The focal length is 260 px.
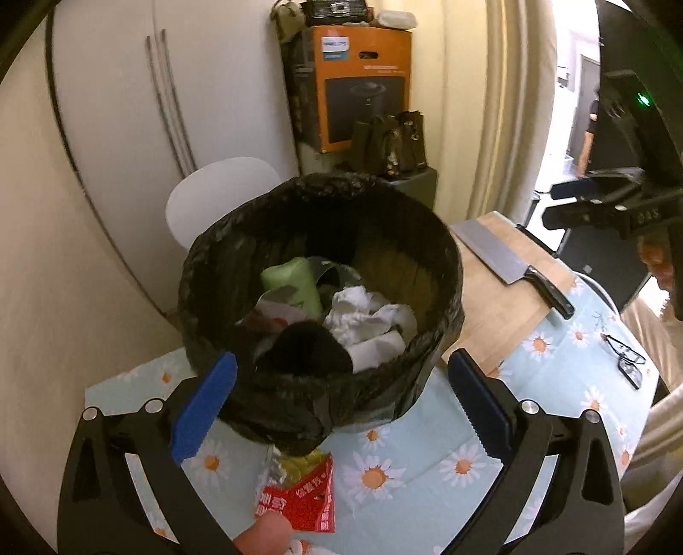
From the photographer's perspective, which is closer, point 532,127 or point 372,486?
point 372,486

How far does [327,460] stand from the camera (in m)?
0.234

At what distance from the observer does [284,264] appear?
33.8 centimetres

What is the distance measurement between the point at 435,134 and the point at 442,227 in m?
0.917

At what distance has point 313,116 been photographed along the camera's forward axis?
87.1cm

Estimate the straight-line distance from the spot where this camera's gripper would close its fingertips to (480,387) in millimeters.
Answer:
72

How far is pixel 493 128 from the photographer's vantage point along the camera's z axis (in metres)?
0.638

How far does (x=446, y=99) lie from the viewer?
2.465ft

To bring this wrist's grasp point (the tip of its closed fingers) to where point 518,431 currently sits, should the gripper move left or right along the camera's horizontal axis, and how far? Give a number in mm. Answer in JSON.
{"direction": "right", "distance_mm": 54}

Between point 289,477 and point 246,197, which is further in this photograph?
point 246,197

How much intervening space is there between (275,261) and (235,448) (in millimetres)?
248

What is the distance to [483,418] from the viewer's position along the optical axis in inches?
2.86

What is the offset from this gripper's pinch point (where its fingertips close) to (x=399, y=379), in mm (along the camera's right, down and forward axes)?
(36, 27, 18)

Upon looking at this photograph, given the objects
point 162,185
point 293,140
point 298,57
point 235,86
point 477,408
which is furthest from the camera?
point 293,140

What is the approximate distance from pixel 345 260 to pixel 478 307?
21.0 cm

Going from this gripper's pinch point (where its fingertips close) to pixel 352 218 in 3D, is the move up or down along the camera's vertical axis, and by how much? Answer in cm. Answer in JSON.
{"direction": "up", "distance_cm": 10.3}

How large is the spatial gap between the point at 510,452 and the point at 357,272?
307mm

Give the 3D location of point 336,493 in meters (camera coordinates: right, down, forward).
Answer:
(-0.005, 0.234, 0.215)

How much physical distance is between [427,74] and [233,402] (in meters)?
1.142

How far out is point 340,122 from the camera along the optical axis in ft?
2.882

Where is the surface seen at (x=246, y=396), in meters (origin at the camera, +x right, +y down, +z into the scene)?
(-0.051, 0.065, 0.127)

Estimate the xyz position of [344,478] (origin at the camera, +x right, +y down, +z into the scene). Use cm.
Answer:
(0.4, 22.0, 22.7)

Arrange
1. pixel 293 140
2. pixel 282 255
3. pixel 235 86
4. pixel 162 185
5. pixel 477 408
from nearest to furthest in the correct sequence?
pixel 477 408 < pixel 282 255 < pixel 235 86 < pixel 162 185 < pixel 293 140

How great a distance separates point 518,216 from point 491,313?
0.607m

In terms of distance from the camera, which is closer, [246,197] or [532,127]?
[532,127]

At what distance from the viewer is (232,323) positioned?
26.5cm

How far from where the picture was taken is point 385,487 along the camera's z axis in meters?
0.216
